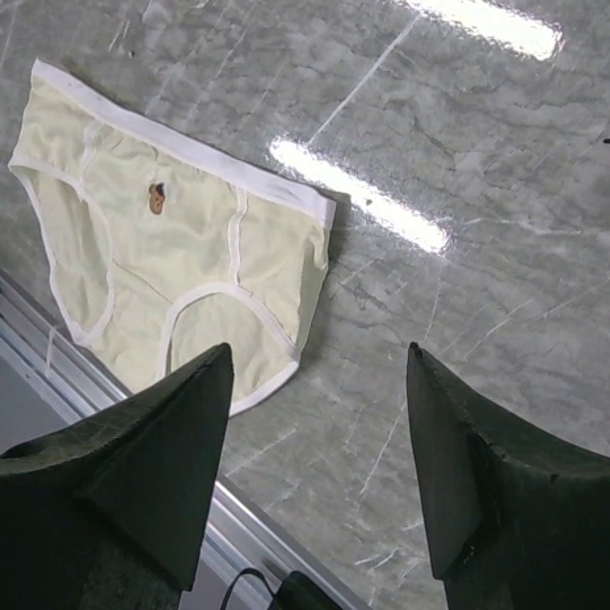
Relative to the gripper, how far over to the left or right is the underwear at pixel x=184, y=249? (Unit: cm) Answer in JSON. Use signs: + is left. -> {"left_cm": 10.0}
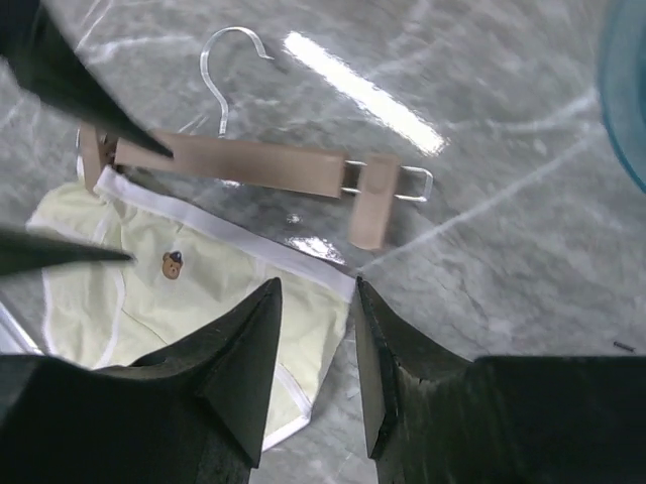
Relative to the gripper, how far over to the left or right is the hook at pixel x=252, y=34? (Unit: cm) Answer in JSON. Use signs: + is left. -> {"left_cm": 5.2}
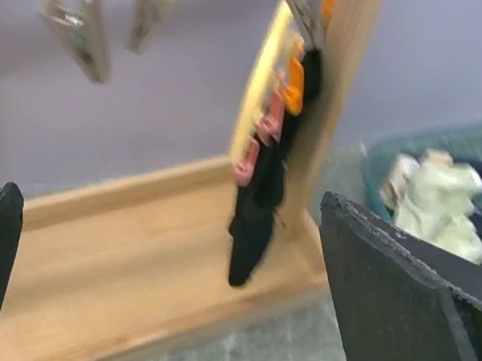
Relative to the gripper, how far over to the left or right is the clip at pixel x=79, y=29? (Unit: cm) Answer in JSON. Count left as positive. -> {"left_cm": 5.3}
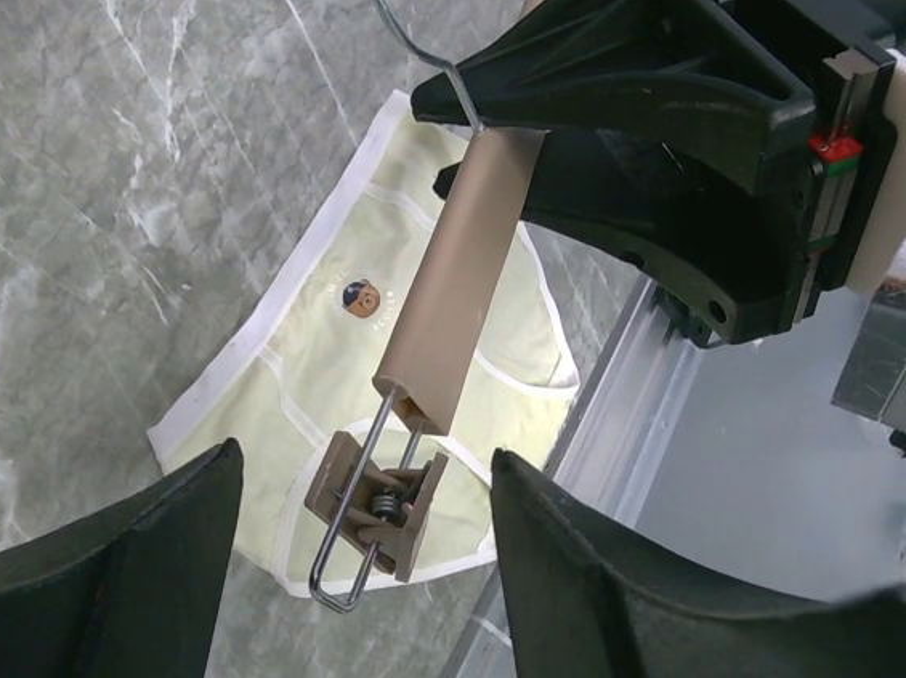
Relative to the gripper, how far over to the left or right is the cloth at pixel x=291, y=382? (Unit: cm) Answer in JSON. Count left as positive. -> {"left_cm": 4.8}
